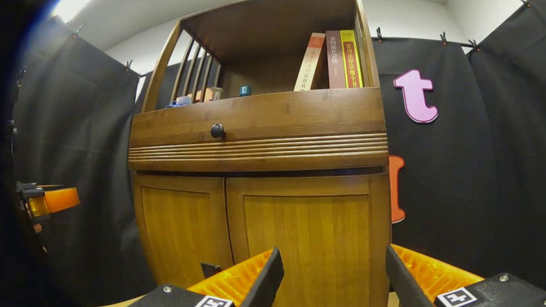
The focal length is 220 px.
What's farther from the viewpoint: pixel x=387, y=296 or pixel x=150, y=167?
pixel x=150, y=167
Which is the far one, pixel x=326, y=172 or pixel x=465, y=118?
pixel x=465, y=118
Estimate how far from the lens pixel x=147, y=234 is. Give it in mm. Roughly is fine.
447 mm
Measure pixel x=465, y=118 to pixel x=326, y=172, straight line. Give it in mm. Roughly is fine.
935 mm
